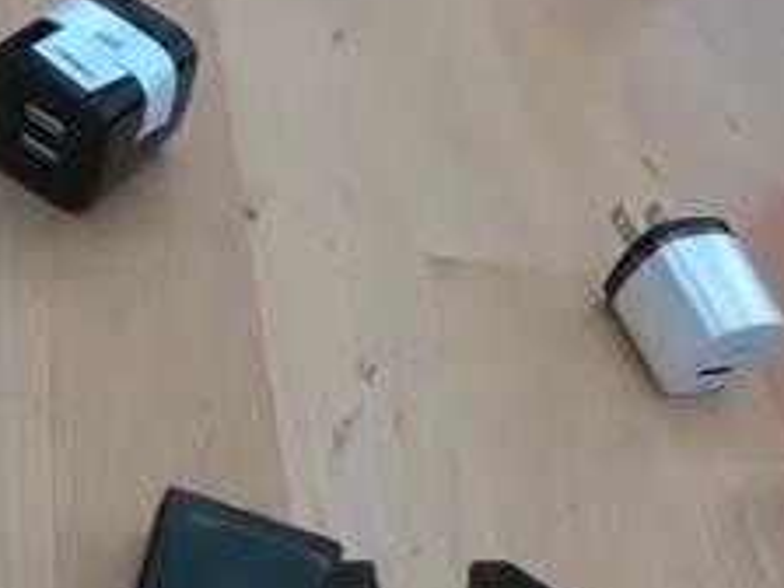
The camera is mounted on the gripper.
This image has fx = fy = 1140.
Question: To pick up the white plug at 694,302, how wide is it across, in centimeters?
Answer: 3.3 cm, roughly.

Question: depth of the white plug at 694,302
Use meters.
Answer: About 0.269 m.

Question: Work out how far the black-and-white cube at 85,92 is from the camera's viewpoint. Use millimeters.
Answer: About 234 mm from the camera.

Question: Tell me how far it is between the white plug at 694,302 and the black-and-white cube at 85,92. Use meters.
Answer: Approximately 0.148 m.

